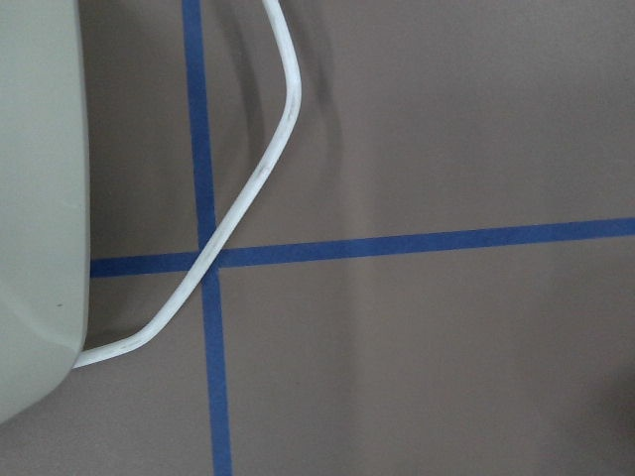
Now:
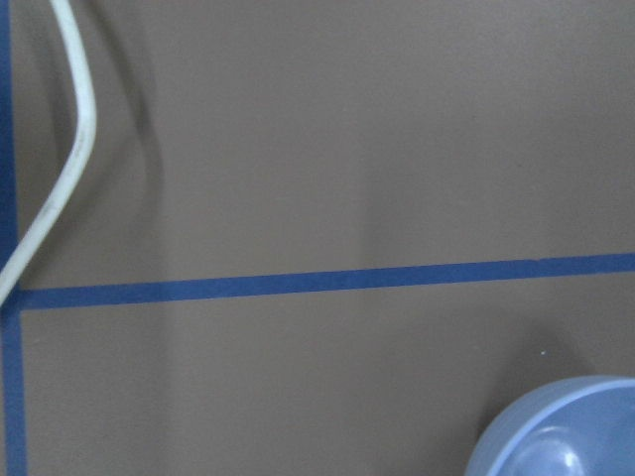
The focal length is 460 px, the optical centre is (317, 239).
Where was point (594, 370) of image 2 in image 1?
out of view
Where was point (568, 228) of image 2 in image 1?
out of view
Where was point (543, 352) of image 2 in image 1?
out of view
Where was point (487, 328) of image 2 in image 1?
out of view
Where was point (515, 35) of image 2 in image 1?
out of view
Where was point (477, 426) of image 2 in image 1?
out of view
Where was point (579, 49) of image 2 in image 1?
out of view
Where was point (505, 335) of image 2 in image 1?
out of view
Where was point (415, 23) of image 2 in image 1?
out of view
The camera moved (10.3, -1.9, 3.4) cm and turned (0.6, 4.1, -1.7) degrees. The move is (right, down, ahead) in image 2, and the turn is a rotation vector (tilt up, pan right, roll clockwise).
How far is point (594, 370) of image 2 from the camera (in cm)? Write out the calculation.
In image 1: out of view, so can't triangulate
Depth by eye ≈ 24.5 cm
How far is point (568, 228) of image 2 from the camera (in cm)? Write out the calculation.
In image 1: out of view, so can't triangulate
Depth by eye ≈ 24.5 cm
